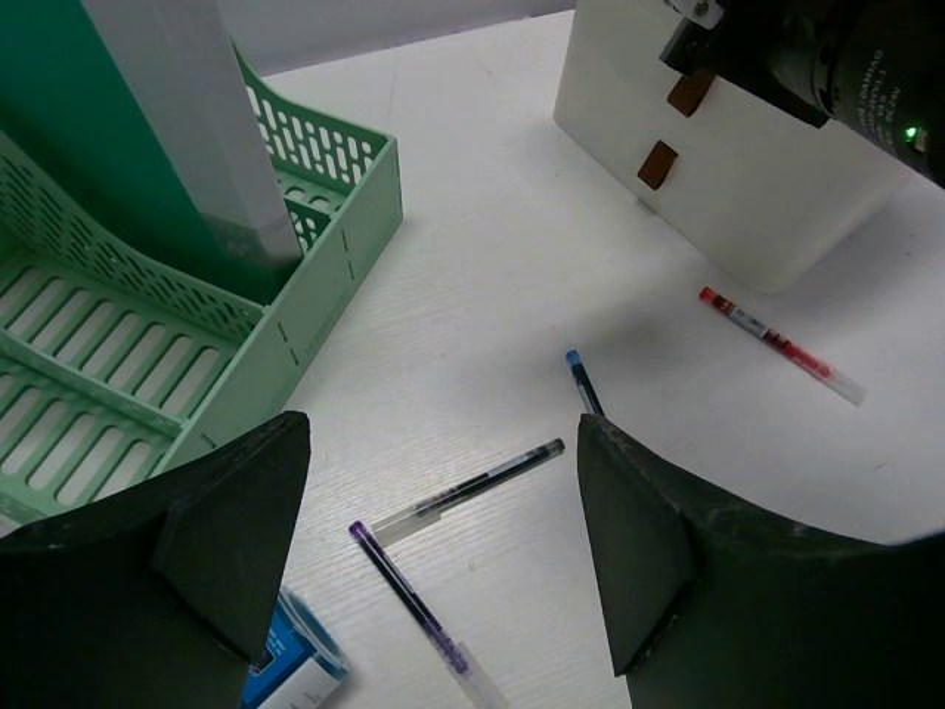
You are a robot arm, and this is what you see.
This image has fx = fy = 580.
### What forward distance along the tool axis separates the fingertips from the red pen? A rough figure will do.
217 mm.

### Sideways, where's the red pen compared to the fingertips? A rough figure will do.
Right: 247 mm.

